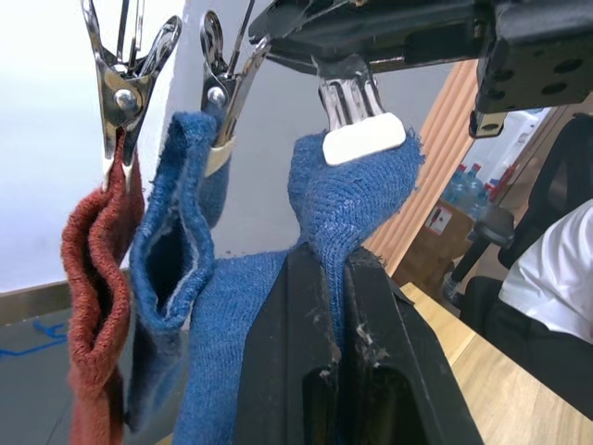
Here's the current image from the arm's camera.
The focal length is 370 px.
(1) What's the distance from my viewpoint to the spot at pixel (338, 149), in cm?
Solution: 10.1 centimetres.
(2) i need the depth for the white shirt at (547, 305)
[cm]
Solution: 88.8 centimetres.
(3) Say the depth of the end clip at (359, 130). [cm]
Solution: 10.3 centimetres.
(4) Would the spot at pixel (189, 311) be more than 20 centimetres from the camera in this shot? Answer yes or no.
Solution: No.
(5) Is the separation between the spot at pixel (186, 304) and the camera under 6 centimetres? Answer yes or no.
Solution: No.
